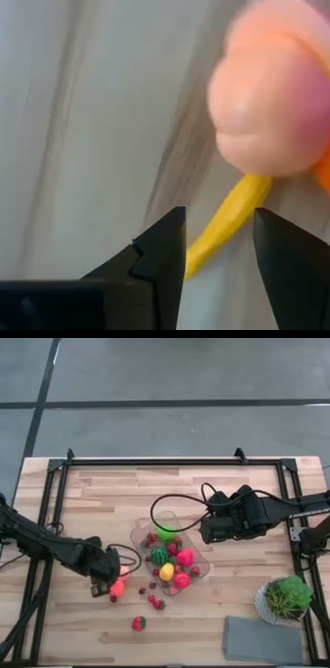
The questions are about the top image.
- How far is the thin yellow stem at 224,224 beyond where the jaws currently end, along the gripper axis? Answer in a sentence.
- Only counting the approach direction, the thin yellow stem at 224,224 is forward of the fingertip plane by 2.2cm.
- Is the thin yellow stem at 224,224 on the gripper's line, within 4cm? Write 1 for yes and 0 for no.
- 1
